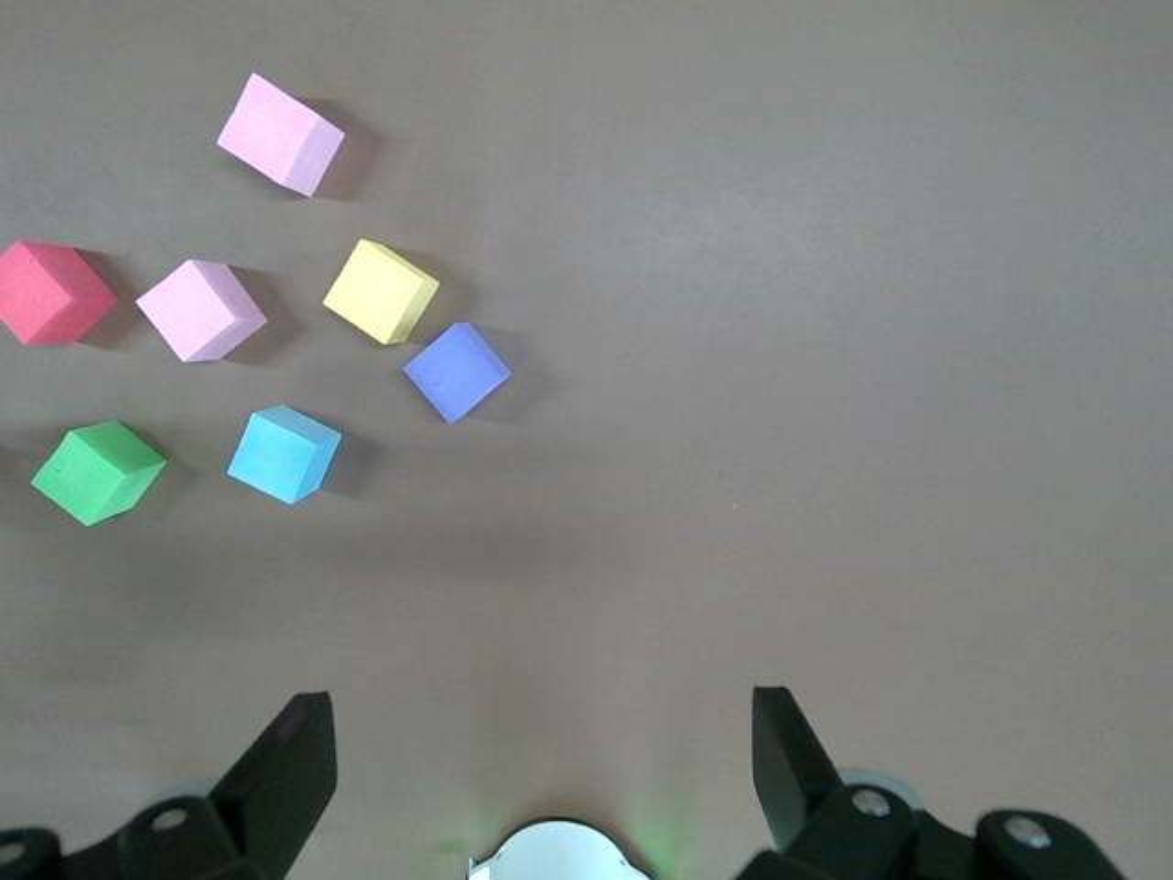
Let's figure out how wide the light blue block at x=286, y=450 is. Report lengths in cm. 7.4cm.
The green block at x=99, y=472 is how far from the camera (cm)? 60.2cm.
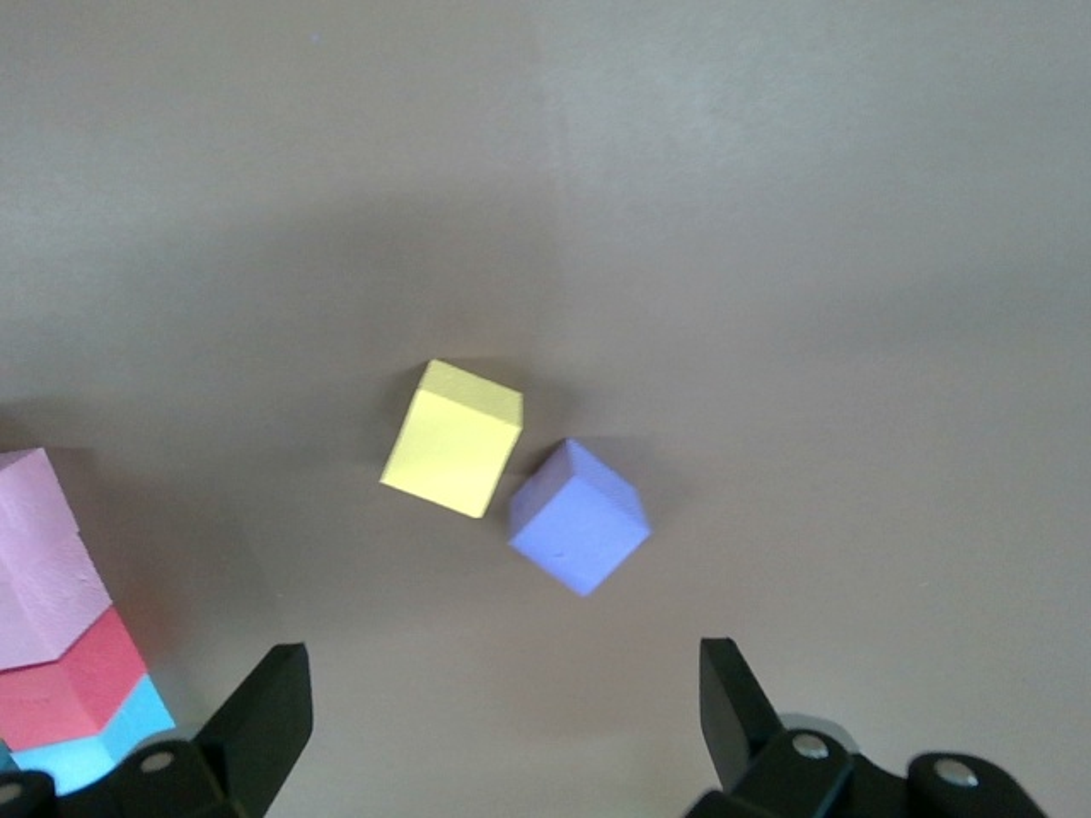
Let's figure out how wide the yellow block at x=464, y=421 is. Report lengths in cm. 5.9cm.
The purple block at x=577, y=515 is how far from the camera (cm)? 38.6cm.
